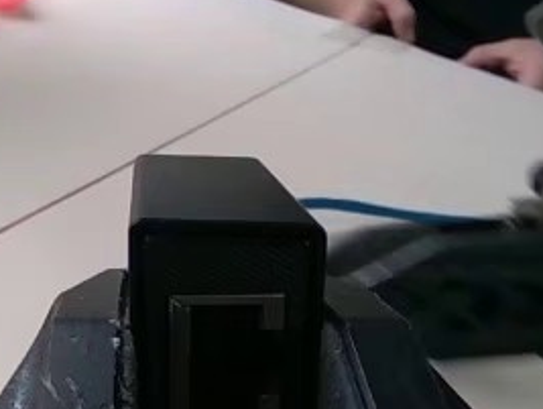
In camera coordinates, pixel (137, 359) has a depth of 7.9 cm.
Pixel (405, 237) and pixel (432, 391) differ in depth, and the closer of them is pixel (432, 391).
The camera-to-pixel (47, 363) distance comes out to 6.9 cm.
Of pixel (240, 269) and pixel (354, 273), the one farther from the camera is pixel (354, 273).
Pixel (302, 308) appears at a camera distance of 8.1 cm.
